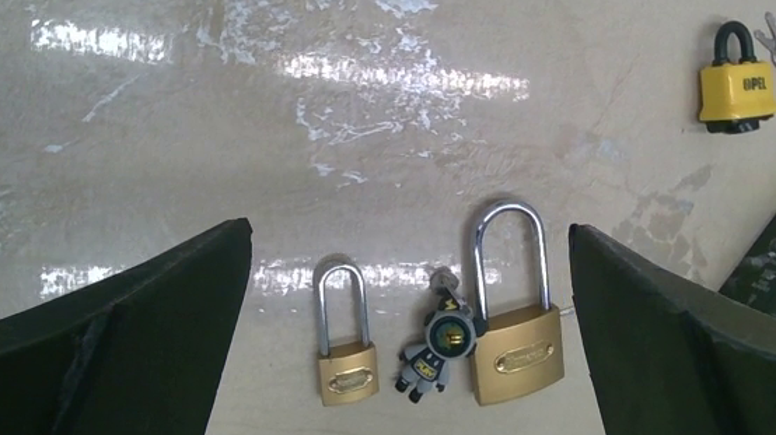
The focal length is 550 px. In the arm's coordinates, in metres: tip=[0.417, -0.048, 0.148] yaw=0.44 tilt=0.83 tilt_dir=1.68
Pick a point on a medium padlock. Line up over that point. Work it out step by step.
Medium padlock: at (516, 357)
Spot straight below the gripper: (326, 175)
Gap right in the picture ≈ 0.103 m
Gap up in the picture ≈ -0.106 m
Picture right, in the arm's axes = (cos(yaw), sin(yaw)) = (cos(0.44), sin(0.44)) = (0.905, 0.426)
Picture up, in the arm's axes = (-sin(yaw), cos(yaw)) = (-0.426, 0.905)
Move = gap right · picture right + gap up · picture up = 0.103 · (0.905, 0.426) + (-0.106) · (-0.426, 0.905) = (0.138, -0.052) m
Target = tip + move = (0.417, -0.048) + (0.138, -0.052) = (0.555, -0.100) m
Length of the move = √(0.138² + (-0.052)²) = 0.147 m
Already lined up (within 0.02 m)? 0.147 ≥ 0.02, so no
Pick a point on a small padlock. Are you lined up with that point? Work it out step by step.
Small padlock: at (348, 371)
Spot straight below the gripper: (326, 175)
Gap right in the picture ≈ 0.009 m
Gap up in the picture ≈ -0.099 m
Picture right, in the arm's axes = (cos(yaw), sin(yaw)) = (cos(0.44), sin(0.44)) = (0.905, 0.426)
Picture up, in the arm's axes = (-sin(yaw), cos(yaw)) = (-0.426, 0.905)
Move = gap right · picture right + gap up · picture up = 0.009 · (0.905, 0.426) + (-0.099) · (-0.426, 0.905) = (0.050, -0.086) m
Target = tip + move = (0.417, -0.048) + (0.050, -0.086) = (0.467, -0.134) m
Length of the move = √(0.050² + (-0.086)²) = 0.099 m
Lined up (within 0.02 m)? 0.099 ≥ 0.02, so no
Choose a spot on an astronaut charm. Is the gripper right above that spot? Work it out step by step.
Astronaut charm: at (439, 344)
Spot straight below the gripper: (326, 175)
Gap right in the picture ≈ 0.055 m
Gap up in the picture ≈ -0.090 m
Picture right, in the arm's axes = (cos(yaw), sin(yaw)) = (cos(0.44), sin(0.44)) = (0.905, 0.426)
Picture up, in the arm's axes = (-sin(yaw), cos(yaw)) = (-0.426, 0.905)
Move = gap right · picture right + gap up · picture up = 0.055 · (0.905, 0.426) + (-0.090) · (-0.426, 0.905) = (0.088, -0.058) m
Target = tip + move = (0.417, -0.048) + (0.088, -0.058) = (0.505, -0.106) m
Length of the move = √(0.088² + (-0.058)²) = 0.105 m
Lined up (within 0.02 m)? 0.105 ≥ 0.02, so no
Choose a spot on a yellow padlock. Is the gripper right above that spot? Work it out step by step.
Yellow padlock: at (737, 91)
Spot straight below the gripper: (326, 175)
Gap right in the picture ≈ 0.245 m
Gap up in the picture ≈ 0.045 m
Picture right, in the arm's axes = (cos(yaw), sin(yaw)) = (cos(0.44), sin(0.44)) = (0.905, 0.426)
Picture up, in the arm's axes = (-sin(yaw), cos(yaw)) = (-0.426, 0.905)
Move = gap right · picture right + gap up · picture up = 0.245 · (0.905, 0.426) + 0.045 · (-0.426, 0.905) = (0.203, 0.145) m
Target = tip + move = (0.417, -0.048) + (0.203, 0.145) = (0.620, 0.097) m
Length of the move = √(0.203² + 0.145²) = 0.249 m
Lined up (within 0.02 m)? 0.249 ≥ 0.02, so no
